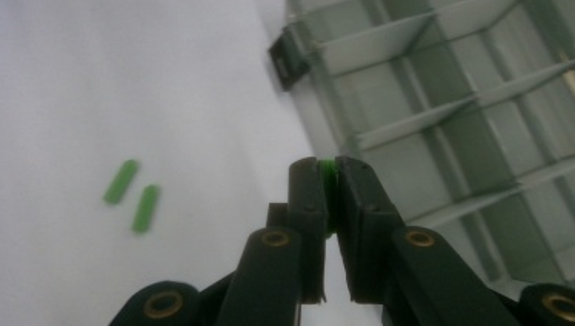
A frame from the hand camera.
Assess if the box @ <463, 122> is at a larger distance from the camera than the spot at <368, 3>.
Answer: no
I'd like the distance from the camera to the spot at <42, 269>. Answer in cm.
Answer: Roughly 17.3 cm.
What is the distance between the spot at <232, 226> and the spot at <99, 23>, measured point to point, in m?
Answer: Just about 0.146 m.
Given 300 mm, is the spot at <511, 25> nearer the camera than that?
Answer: yes
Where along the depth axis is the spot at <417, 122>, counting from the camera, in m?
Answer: Looks like 0.163 m.
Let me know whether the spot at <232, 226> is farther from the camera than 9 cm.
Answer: yes
